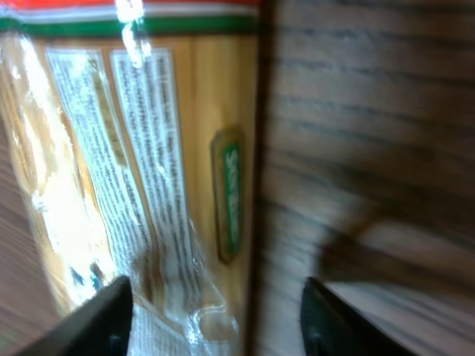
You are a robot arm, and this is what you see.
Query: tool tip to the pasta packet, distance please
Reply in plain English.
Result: Straight-line range from the fingertips to the pasta packet: 6.5 centimetres.
